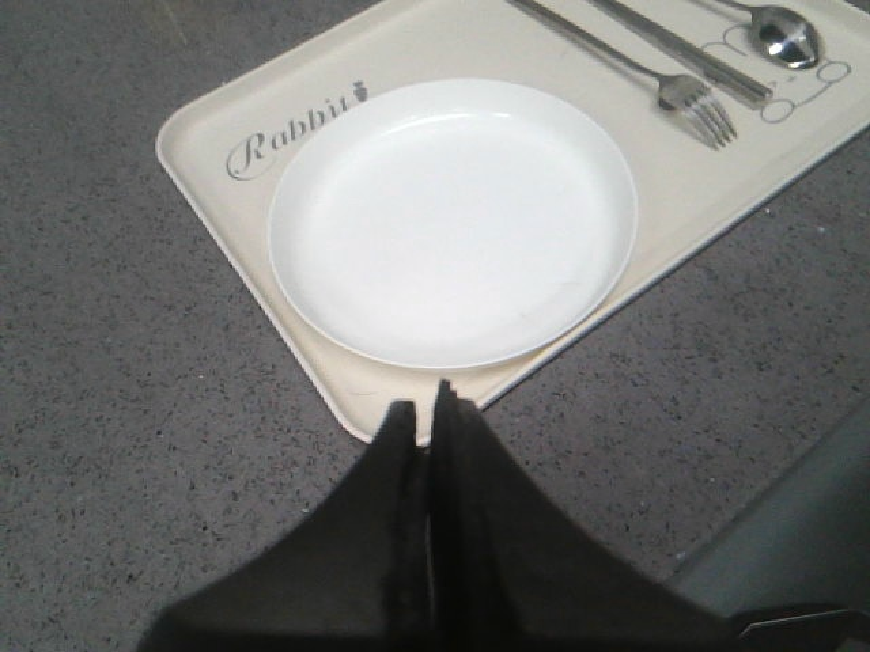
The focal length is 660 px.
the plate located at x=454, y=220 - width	7 inches
